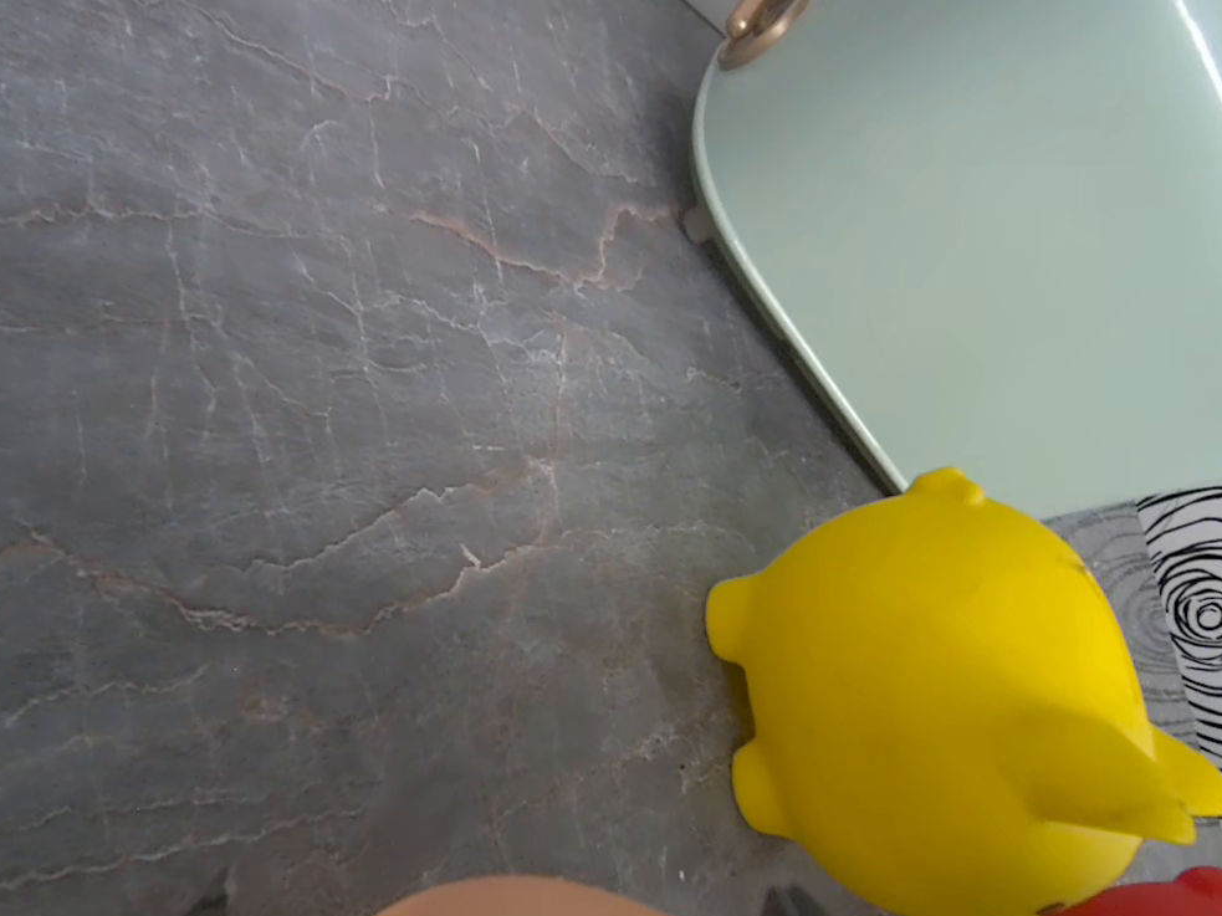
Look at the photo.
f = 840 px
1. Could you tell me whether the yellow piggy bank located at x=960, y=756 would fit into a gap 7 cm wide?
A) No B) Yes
A
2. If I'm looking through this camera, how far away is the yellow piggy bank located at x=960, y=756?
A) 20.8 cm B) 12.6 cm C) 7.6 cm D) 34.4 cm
A
